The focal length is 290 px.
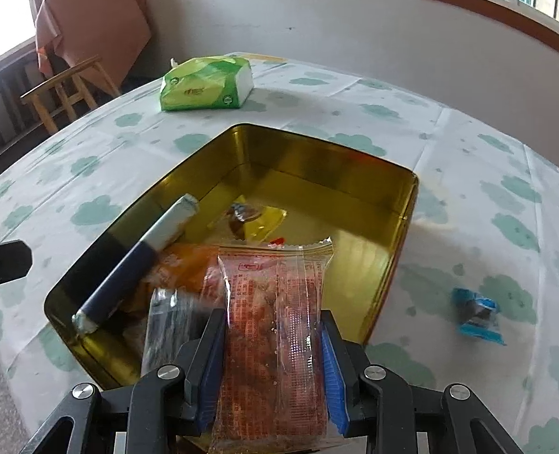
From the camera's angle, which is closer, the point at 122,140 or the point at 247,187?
the point at 247,187

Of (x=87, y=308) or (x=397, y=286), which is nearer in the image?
(x=87, y=308)

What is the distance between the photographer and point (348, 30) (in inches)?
39.91

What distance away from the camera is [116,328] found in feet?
0.517

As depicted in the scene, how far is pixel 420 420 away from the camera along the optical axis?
6.2 cm

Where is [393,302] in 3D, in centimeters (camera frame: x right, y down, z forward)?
(8.1, 5.3, 19.1)

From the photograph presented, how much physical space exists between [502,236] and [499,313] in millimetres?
93

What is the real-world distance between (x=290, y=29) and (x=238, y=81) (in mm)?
1091

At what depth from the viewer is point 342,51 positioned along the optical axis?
1097 millimetres

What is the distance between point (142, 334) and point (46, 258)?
0.575 feet

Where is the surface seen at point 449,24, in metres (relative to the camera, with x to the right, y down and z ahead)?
(0.626, -0.749, 0.736)

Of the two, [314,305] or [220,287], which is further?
[220,287]

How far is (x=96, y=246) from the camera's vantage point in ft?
0.554

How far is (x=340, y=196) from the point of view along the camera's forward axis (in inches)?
10.29

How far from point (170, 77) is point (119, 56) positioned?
1.891 m

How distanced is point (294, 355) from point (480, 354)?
15.5 cm

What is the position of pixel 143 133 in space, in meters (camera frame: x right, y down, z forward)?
(-0.195, -0.137, 0.376)

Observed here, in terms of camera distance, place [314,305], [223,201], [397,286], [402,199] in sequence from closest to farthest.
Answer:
1. [314,305]
2. [397,286]
3. [402,199]
4. [223,201]

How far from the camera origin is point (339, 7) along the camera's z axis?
0.965 meters

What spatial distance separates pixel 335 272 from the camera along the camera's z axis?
212 millimetres

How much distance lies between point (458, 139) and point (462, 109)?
786 millimetres

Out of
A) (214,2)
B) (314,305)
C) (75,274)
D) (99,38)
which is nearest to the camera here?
(314,305)

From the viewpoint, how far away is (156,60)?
6.345 ft
